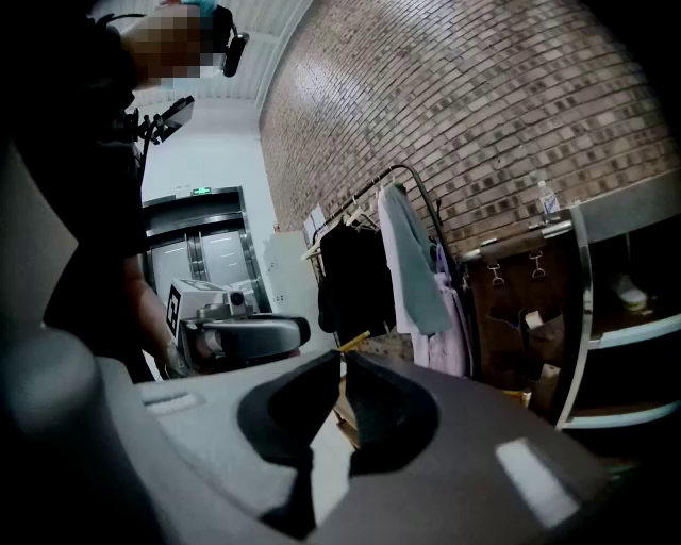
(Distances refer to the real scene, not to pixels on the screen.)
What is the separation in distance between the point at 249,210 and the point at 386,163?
104.67 inches

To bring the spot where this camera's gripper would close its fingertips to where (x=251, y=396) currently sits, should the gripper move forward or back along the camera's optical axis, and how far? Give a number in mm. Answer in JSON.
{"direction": "back", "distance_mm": 62}

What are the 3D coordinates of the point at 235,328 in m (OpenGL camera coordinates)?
(-0.095, -0.051, -0.125)

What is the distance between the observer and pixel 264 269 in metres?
2.58

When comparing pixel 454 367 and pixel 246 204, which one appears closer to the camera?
pixel 454 367

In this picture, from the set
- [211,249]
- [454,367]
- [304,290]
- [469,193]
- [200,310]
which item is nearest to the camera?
[200,310]

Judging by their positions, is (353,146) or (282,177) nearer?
(353,146)

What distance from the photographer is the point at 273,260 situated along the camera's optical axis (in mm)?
1992

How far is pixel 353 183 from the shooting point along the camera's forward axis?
1.19 metres

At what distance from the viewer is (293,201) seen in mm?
2122

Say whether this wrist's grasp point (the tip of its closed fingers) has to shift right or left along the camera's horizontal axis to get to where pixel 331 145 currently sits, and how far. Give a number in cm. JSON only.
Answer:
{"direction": "left", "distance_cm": 8.9}

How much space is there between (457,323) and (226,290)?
2.243 feet

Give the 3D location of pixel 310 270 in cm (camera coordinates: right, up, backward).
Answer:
(-41.2, 1.3, -205.7)

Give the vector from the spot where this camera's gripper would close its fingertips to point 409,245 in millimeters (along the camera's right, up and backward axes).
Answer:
(223, 139, -385)

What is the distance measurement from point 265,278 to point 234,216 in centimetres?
128.2

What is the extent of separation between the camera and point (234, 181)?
2.52 m

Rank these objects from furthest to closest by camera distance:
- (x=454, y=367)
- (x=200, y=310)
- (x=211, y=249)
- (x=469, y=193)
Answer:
1. (x=211, y=249)
2. (x=469, y=193)
3. (x=454, y=367)
4. (x=200, y=310)

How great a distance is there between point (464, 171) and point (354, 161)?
2.651 feet

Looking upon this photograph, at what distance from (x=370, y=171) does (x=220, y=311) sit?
1.20 m

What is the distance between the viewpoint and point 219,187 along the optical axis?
2.36m

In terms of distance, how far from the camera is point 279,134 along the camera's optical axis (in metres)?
2.06

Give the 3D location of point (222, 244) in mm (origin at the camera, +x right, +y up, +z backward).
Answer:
(-2106, 490, -2447)

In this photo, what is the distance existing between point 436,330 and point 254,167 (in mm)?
3902

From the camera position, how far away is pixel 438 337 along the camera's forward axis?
1.815 feet

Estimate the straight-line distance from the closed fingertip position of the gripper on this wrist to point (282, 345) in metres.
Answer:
0.05

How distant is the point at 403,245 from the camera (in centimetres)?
50.2
